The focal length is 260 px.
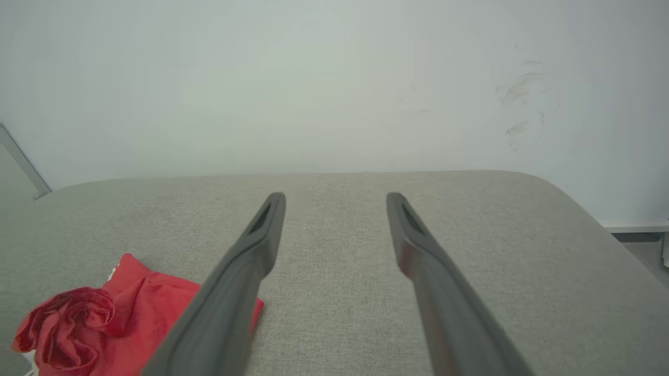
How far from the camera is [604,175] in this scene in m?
0.590

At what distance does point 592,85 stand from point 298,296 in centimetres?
69.5

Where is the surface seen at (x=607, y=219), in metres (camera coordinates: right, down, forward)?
(0.723, 0.090, 0.644)

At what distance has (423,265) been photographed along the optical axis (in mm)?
74

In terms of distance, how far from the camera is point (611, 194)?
0.609m

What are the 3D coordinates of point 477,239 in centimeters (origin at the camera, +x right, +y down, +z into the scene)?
(18.0, 6.8, 31.9)

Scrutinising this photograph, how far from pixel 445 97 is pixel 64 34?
903mm

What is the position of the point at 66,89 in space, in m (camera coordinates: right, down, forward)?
(-0.714, -0.256, 0.646)

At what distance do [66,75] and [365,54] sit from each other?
76.2 cm

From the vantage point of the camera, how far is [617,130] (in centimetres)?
53.6

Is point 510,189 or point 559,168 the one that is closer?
point 510,189

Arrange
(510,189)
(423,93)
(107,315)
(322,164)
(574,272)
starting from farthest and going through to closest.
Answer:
(322,164), (423,93), (510,189), (574,272), (107,315)

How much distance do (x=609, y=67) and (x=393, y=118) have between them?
43.5 cm

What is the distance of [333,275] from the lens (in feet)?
0.945

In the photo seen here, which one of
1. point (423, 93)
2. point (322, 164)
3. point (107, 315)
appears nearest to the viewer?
point (107, 315)

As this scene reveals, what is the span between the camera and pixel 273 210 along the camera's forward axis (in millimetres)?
95

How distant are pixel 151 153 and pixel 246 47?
0.419 meters

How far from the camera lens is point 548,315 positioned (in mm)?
236

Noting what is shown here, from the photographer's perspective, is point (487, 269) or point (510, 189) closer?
point (487, 269)

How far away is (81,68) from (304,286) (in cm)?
79.6

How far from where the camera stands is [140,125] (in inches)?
26.41

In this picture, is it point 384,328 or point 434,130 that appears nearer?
point 384,328

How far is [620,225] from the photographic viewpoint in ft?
2.128
